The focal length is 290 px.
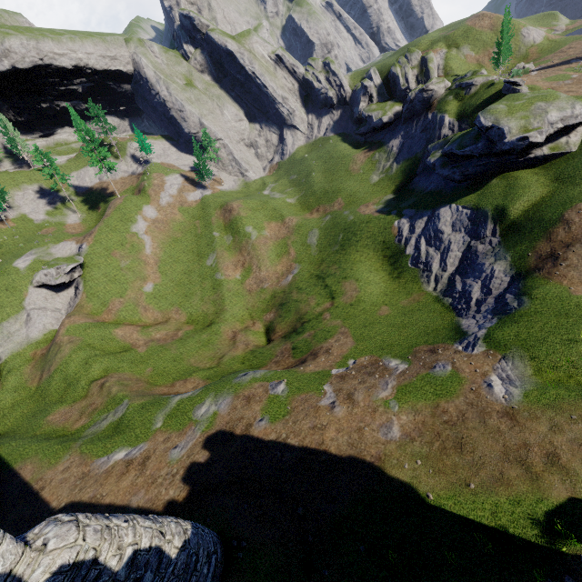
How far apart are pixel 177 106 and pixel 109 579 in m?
80.8

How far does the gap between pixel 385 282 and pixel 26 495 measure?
134 feet

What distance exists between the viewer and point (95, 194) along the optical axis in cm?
6425

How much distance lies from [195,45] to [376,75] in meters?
46.7

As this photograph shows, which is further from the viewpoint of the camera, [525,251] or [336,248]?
[336,248]

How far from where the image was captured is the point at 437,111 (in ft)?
162

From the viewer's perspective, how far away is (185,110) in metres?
67.3

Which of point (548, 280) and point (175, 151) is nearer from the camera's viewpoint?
point (548, 280)

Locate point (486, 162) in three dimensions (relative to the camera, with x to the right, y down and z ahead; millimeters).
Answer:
(24307, -15960, 36094)

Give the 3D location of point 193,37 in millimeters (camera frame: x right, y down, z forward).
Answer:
(-24691, -63968, 73500)

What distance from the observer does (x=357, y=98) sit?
6462 cm

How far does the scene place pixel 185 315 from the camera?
154ft

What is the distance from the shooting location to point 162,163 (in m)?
68.2

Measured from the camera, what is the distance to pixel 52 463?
79.8 ft

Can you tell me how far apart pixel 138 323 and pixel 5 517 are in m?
26.9

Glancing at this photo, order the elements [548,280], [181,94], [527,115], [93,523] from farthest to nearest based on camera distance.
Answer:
[181,94] > [527,115] > [548,280] > [93,523]

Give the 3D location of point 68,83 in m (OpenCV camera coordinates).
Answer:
(-48.64, -45.45, 63.66)

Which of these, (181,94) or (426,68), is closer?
(426,68)

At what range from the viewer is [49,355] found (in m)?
37.9

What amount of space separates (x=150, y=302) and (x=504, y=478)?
47747 millimetres

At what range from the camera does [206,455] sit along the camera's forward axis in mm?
21562

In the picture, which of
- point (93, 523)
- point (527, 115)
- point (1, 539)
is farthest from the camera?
point (527, 115)

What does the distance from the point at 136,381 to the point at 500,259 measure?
42078mm
